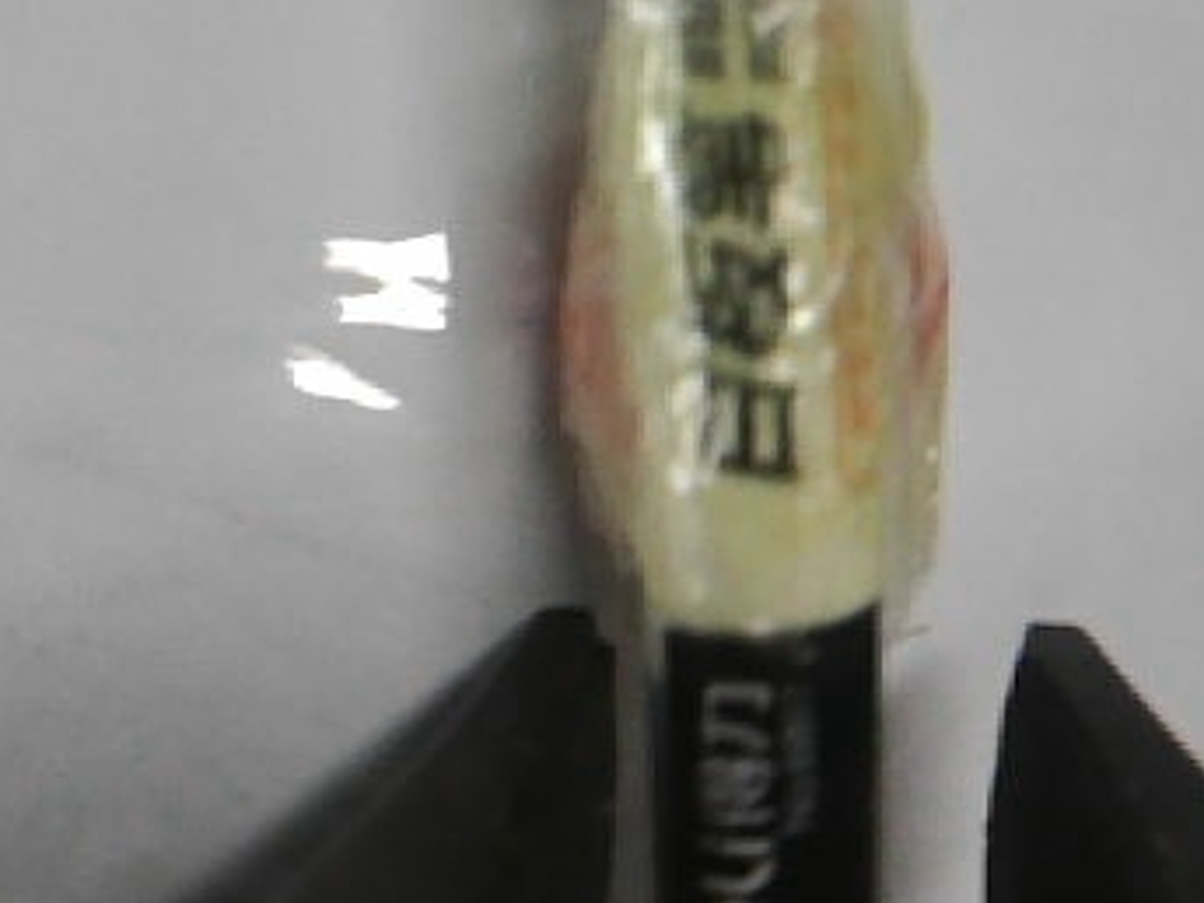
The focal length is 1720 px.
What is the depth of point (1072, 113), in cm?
12.8
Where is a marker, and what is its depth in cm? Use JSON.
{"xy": [754, 292], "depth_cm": 9.5}
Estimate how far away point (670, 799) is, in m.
0.105
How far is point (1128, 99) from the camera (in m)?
0.130
